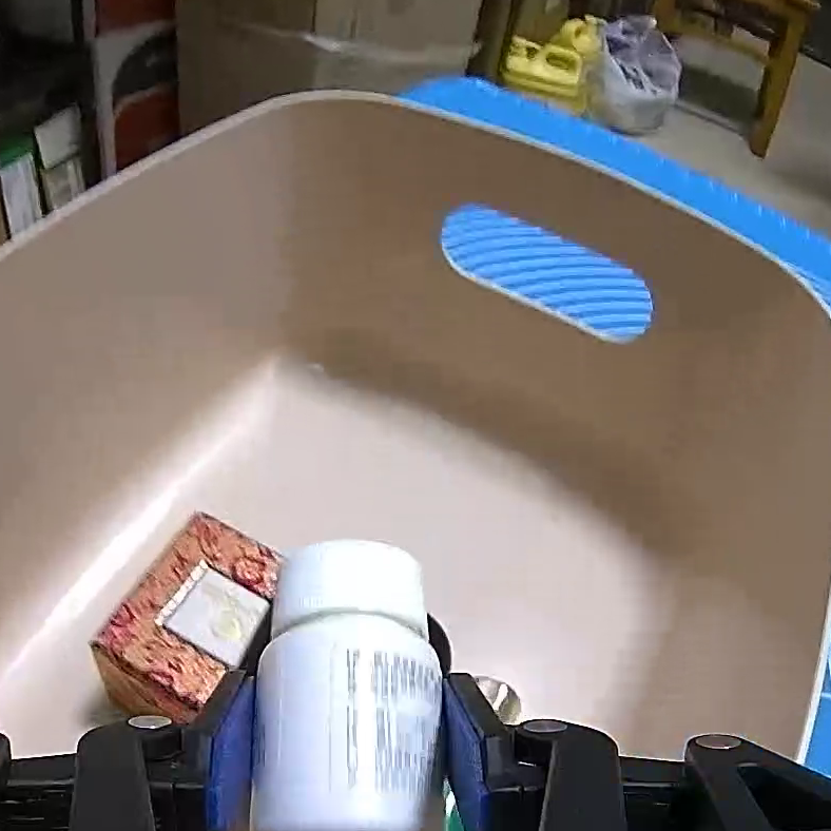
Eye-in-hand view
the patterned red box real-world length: 6.4 centimetres.
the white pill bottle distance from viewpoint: 11.9 centimetres.
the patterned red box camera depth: 21.0 centimetres.
